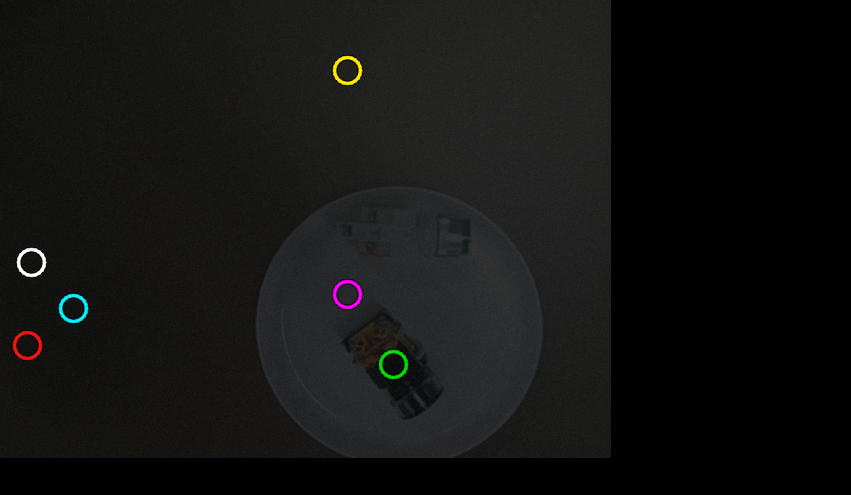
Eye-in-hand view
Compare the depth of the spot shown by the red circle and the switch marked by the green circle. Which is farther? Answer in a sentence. Of the spot shown by the red circle and the switch marked by the green circle, the one with the larger depth is the spot shown by the red circle.
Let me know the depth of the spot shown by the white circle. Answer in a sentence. Relative to the camera, the spot shown by the white circle sits at a depth of 44.3 cm.
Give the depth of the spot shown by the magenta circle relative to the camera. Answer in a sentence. Relative to the camera, the spot shown by the magenta circle sits at a depth of 40.0 cm.
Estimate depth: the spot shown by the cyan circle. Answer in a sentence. From the lens, the spot shown by the cyan circle is about 43.9 cm away.
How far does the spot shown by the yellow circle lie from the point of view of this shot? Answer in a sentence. The spot shown by the yellow circle is at a depth of 39.6 cm.
